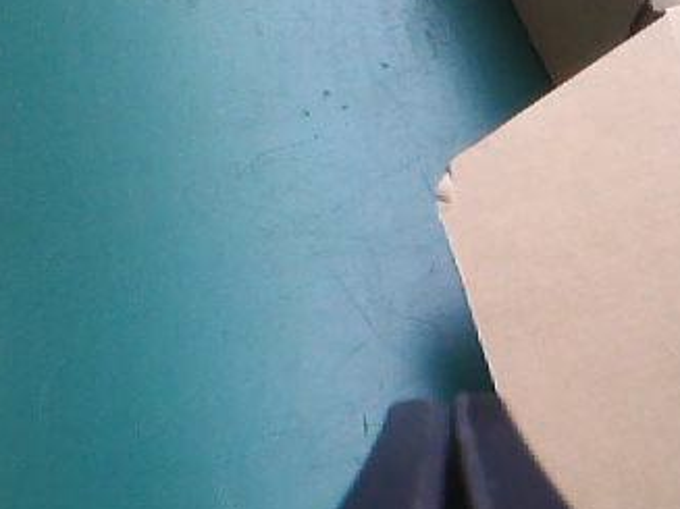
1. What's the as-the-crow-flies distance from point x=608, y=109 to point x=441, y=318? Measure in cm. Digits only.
13.6
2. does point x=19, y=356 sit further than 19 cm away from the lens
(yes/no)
Yes.
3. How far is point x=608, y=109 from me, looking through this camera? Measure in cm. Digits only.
28.3
